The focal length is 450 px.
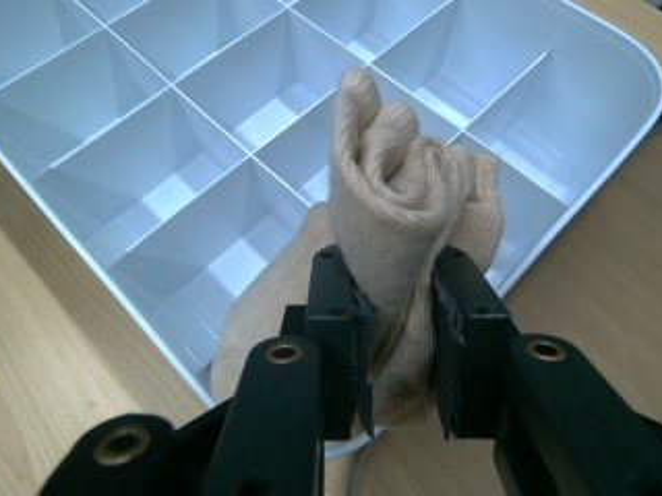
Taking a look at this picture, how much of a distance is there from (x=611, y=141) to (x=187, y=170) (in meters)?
0.236

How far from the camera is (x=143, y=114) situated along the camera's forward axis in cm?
22.9

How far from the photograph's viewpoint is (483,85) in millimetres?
279

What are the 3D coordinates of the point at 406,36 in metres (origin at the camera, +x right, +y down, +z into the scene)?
(0.041, -0.115, 0.241)

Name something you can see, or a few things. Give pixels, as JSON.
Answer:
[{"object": "rolled-up beige sock", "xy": [398, 226]}]

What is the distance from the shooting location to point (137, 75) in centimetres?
26.5

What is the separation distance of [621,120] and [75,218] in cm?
26.8

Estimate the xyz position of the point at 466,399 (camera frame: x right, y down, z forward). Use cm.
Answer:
(2.2, 2.5, 7.2)

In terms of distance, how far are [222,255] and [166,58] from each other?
0.139 meters

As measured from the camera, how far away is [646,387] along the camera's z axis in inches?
8.31

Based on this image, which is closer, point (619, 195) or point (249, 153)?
point (249, 153)

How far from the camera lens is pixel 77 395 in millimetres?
227

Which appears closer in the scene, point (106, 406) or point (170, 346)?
point (170, 346)

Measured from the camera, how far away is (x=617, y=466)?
0.046 meters

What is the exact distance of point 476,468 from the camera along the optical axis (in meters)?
0.203

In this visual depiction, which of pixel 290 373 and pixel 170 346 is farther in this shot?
pixel 170 346

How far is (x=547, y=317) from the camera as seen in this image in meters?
0.228

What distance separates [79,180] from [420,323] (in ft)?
0.671
